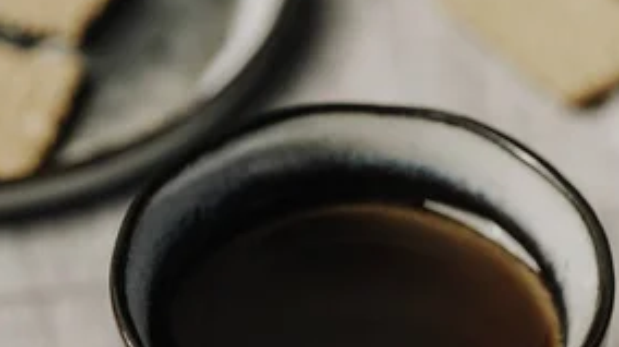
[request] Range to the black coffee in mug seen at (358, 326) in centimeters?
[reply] 41.8cm
